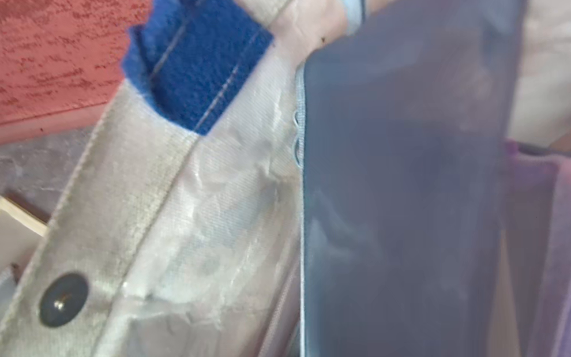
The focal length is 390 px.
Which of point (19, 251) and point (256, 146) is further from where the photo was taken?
point (19, 251)

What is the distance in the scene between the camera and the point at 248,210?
15.4 cm

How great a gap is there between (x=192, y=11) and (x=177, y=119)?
28 millimetres

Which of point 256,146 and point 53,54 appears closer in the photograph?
point 256,146

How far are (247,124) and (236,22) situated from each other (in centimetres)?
3.2

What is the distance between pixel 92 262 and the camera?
11.9cm

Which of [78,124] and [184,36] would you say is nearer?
[184,36]

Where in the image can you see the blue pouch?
(406,202)

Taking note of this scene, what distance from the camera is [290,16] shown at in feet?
0.430

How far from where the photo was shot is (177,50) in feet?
0.357

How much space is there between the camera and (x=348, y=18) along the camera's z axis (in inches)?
5.74

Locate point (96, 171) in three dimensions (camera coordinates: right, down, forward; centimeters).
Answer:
(-5.2, -0.2, 11.4)

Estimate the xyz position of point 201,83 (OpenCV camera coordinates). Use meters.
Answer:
(-0.024, -0.026, 0.116)

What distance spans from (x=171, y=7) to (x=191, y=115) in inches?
1.08

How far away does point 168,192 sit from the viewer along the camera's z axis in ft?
0.413

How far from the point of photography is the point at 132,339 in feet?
0.428

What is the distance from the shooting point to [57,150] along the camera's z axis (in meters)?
0.412

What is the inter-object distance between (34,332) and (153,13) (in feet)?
0.278
